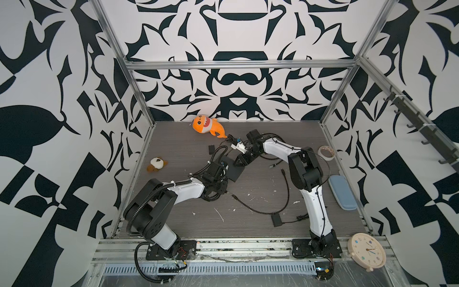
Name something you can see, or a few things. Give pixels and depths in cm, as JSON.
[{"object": "orange plush fish toy", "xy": [202, 124], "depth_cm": 110.9}, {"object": "blue glasses case", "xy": [341, 190], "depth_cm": 90.4}, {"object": "black braided ethernet cable", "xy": [237, 199], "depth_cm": 89.7}, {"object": "small brown plush toy", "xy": [156, 163], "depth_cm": 99.2}, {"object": "aluminium frame", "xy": [374, 239], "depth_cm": 75.4}, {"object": "white double-sided tape roll", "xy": [327, 153], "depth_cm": 107.8}]
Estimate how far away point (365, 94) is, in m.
0.913
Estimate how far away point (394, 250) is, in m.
0.752
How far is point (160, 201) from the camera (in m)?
0.467
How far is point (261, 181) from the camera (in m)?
0.966
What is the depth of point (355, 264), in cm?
72.2
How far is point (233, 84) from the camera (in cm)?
107.4
